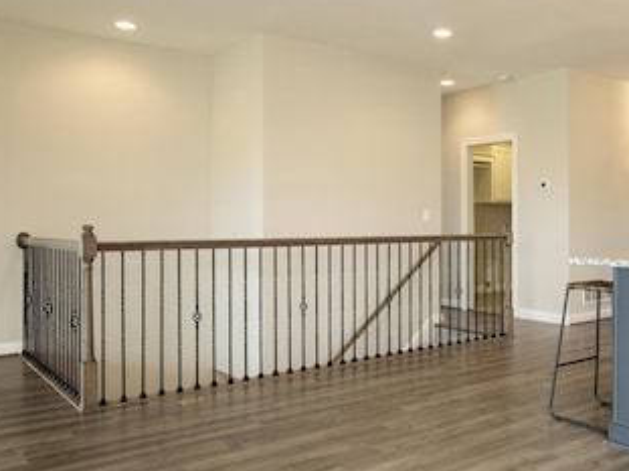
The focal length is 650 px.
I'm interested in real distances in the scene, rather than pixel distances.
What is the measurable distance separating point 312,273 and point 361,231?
2.12ft

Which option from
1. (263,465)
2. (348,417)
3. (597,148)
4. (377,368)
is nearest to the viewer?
(263,465)

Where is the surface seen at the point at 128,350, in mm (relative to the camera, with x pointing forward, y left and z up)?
(6444, 1638, -1047)

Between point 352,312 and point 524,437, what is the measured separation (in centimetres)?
334

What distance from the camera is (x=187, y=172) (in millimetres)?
6747

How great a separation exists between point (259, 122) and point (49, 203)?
6.37 feet

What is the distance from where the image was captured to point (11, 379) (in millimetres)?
5170

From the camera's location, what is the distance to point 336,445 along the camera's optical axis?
10.9 feet

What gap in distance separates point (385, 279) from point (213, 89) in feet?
8.53

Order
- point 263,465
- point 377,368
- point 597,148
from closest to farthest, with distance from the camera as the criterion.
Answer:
point 263,465
point 377,368
point 597,148

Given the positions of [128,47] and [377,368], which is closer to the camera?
[377,368]

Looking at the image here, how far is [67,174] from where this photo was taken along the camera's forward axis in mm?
6276

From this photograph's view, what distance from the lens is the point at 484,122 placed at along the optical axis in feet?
25.9

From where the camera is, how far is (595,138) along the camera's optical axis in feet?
22.7

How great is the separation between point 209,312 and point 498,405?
349 centimetres

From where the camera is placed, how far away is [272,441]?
344 centimetres

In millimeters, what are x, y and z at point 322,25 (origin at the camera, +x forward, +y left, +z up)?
(5586, -92, 1805)

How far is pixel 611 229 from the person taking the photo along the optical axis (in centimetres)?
706

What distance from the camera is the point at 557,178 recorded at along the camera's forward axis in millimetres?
6813

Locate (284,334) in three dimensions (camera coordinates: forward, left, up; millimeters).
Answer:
(6283, 242, -923)

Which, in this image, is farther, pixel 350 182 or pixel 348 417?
pixel 350 182

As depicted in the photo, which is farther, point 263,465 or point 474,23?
point 474,23

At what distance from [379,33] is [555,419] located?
372 centimetres
